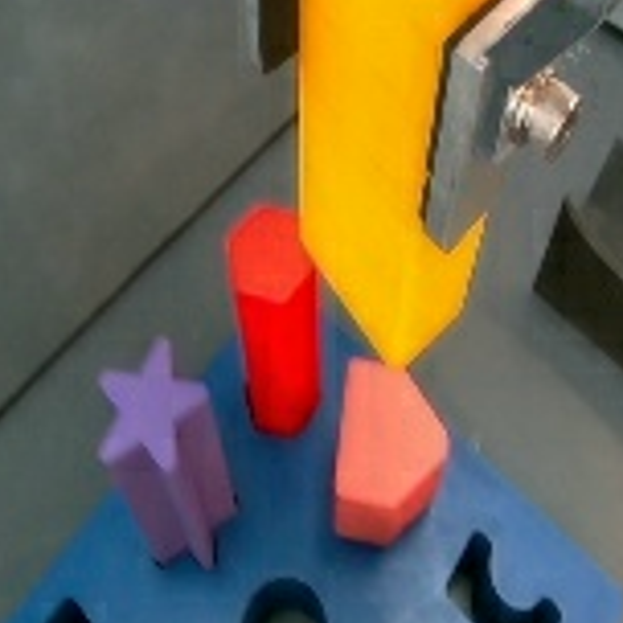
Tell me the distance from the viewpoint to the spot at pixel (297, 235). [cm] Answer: 28.5
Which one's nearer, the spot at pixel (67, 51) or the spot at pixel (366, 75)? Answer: spot at pixel (366, 75)
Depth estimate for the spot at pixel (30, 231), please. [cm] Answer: 41.4
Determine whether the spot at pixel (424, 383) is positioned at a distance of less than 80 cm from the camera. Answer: yep
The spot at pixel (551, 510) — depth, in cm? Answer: 38.7
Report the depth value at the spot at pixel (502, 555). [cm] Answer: 32.7
